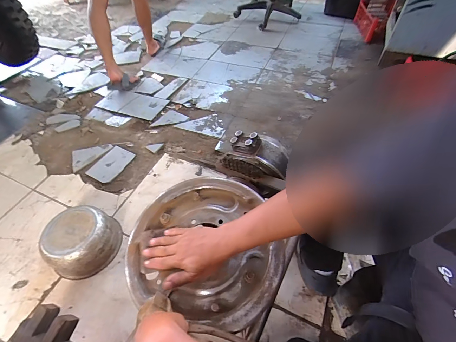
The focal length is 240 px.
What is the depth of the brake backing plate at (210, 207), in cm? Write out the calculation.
Edge pixels: (125, 256), (285, 256)
Real size ≈ 31.8 cm
Size in the image = 285 - 125 = 160 px
Depth = focal length * real size / size in the image = 240 * 31.8 / 160 = 47.7 cm
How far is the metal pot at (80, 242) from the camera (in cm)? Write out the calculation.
Edge pixels: (38, 242), (122, 242)
Real size ≈ 28.3 cm
Size in the image = 122 - 38 = 84 px
Depth = focal length * real size / size in the image = 240 * 28.3 / 84 = 80.9 cm
